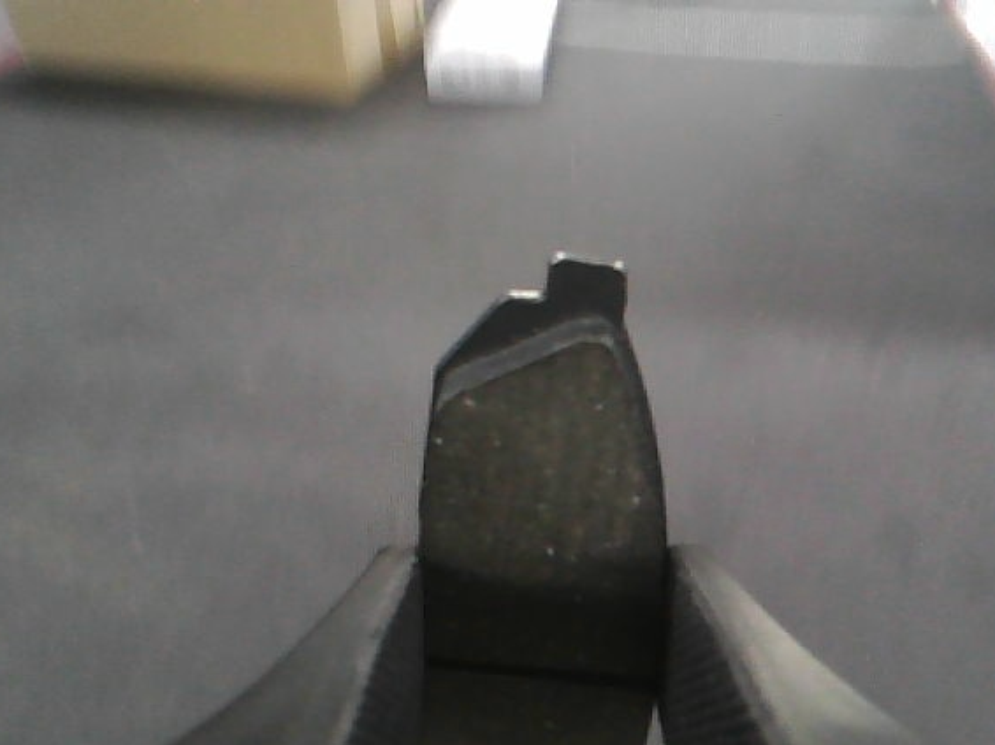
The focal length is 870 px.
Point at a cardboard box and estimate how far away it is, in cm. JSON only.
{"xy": [322, 51], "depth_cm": 100.1}
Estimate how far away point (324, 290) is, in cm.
69.3
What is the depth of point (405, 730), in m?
0.105
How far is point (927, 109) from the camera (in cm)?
98.6
